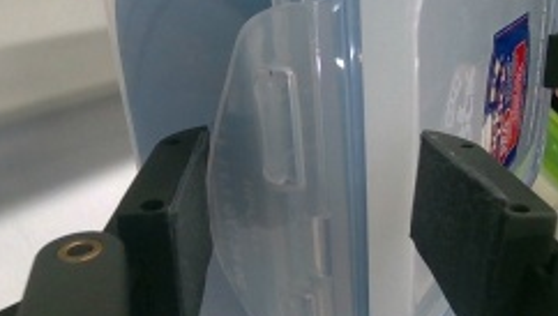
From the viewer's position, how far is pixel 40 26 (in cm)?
26.6

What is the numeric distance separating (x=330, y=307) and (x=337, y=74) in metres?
0.055

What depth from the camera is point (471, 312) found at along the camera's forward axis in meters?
0.088

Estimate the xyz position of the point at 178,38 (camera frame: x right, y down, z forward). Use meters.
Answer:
(-0.025, -0.030, 0.126)

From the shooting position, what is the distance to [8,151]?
0.746ft

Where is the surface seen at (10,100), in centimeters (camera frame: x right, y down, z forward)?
(-12.2, -2.6, 22.8)

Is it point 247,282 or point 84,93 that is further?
point 84,93

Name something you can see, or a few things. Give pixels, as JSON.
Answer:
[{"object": "clear food container", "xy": [347, 79]}]

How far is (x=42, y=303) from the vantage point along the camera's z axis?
0.063 meters

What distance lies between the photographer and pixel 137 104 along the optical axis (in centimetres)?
14.9

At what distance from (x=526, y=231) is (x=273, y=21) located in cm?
5.9

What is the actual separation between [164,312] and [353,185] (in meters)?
0.045

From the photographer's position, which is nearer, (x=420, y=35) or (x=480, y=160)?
(x=480, y=160)

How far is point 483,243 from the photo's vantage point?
0.084m

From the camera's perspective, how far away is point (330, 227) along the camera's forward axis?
10.7 centimetres

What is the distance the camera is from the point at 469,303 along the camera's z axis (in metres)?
0.088

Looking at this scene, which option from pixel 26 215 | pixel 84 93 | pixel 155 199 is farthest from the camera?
pixel 84 93

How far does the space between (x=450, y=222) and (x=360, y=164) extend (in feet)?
0.069
